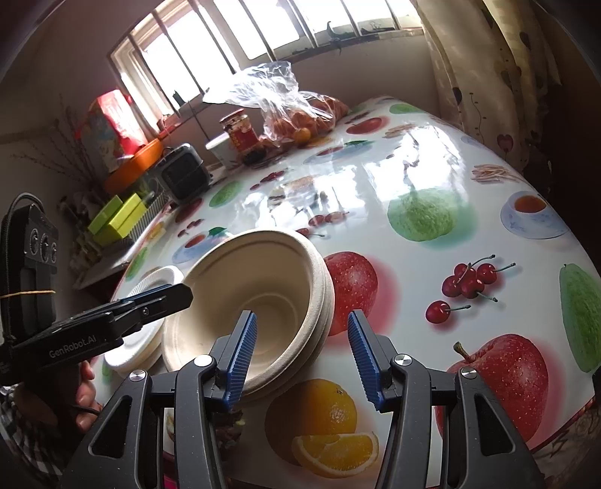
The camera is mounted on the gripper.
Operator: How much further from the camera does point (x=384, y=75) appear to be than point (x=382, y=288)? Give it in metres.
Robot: Approximately 0.344 meters
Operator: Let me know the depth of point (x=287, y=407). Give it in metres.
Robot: Approximately 0.135 meters
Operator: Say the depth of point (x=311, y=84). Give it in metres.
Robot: Approximately 0.569 meters
